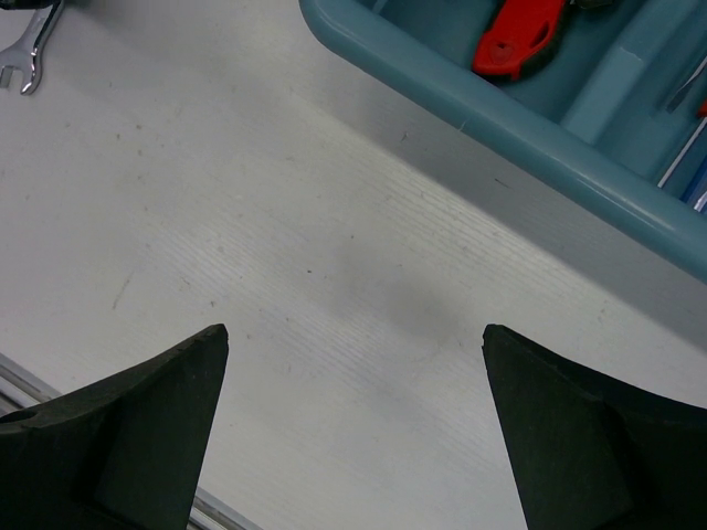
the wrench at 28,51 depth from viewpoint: 27.9 cm.
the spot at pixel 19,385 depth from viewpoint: 29.8 cm.
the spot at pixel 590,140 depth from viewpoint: 19.6 cm.
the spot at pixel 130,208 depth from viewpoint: 27.9 cm.
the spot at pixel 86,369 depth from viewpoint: 29.1 cm.
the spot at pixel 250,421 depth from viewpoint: 28.0 cm.
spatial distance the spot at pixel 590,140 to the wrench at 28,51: 34.0 cm.
